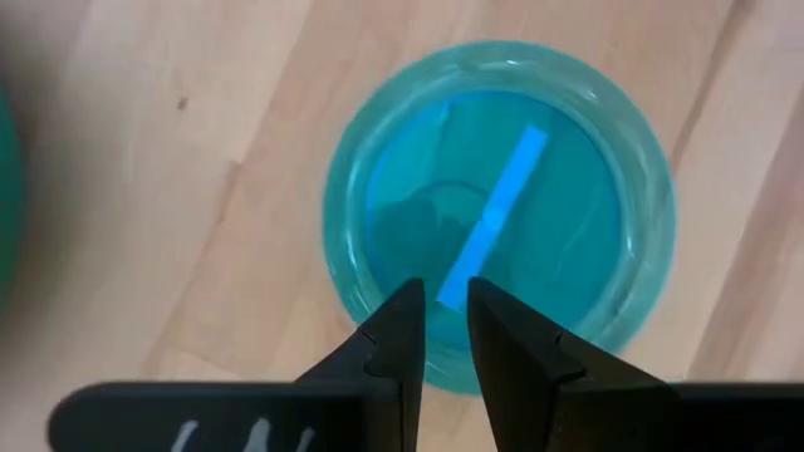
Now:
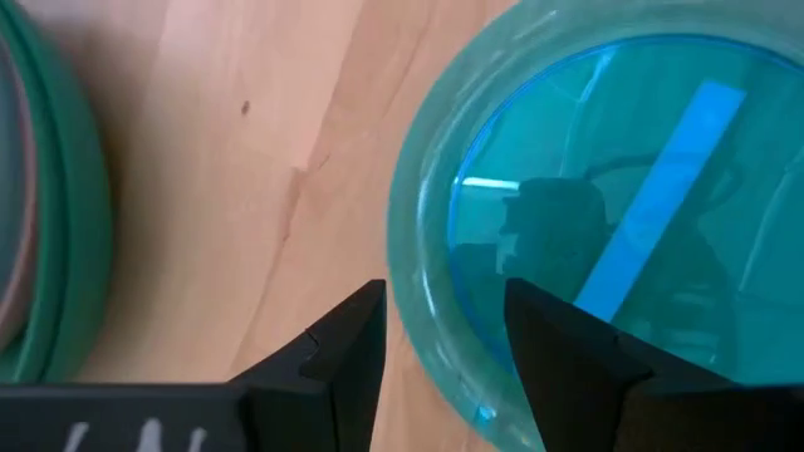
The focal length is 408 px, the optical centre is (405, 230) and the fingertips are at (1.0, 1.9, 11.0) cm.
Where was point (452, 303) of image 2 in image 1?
[366, 268]
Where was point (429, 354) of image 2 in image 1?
[348, 297]
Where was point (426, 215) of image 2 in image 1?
[348, 202]
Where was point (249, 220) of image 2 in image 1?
[184, 202]
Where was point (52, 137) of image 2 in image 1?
out of view
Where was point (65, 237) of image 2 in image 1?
out of view
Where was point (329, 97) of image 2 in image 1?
[267, 103]
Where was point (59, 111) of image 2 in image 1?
out of view
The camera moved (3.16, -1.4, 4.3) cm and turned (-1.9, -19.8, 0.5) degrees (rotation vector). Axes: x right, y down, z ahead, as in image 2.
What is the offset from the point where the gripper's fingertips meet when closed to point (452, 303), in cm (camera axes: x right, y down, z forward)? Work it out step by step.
In image 1: (366, 268)
Lens distortion: small
Without the rotation = (366, 268) rotated by (1.9, 19.8, -0.5) degrees = (510, 255)
Disparity in x = 510 - 452 = 58 px
Pixels from centre = 510 - 405 = 105 px
Depth = (focal length * move right - pixels from centre * move ahead) / disparity = (408 * 3.16 - 105 * 4.3) / 58 = (1289.28 - 451.5) / 58 = 837.78 / 58 = 14.4 cm
Right of the camera = (x - centre x) * depth / focal length = (452 - 405) * 14.4 / 408 = 1.7 cm
Down from the camera = (y - centre y) * depth / focal length = (303 - 230) * 14.4 / 408 = 2.6 cm
Offset = (right, down, depth) - fingertips = (1.7, 2.6, 14.4) - (1.0, 1.9, 11.0) = (0.7, 0.7, 3.4) cm
Between the fingers? no
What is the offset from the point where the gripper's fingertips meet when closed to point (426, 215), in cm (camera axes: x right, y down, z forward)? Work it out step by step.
In image 1: (348, 202)
Lens distortion: small
Without the rotation = (348, 202) rotated by (1.9, 19.8, -0.5) degrees = (490, 188)
Disparity in x = 490 - 426 = 64 px
Pixels from centre = 490 - 405 = 85 px
Depth = (focal length * move right - pixels from centre * move ahead) / disparity = (408 * 3.16 - 85 * 4.3) / 64 = (1289.28 - 365.5) / 64 = 923.78 / 64 = 14.4 cm
Right of the camera = (x - centre x) * depth / focal length = (426 - 405) * 14.4 / 408 = 0.7 cm
Down from the camera = (y - centre y) * depth / focal length = (215 - 230) * 14.4 / 408 = -0.5 cm
Offset = (right, down, depth) - fingertips = (0.7, -0.5, 14.4) - (1.0, 1.9, 11.0) = (-0.3, -2.4, 3.4) cm
Between the fingers? no
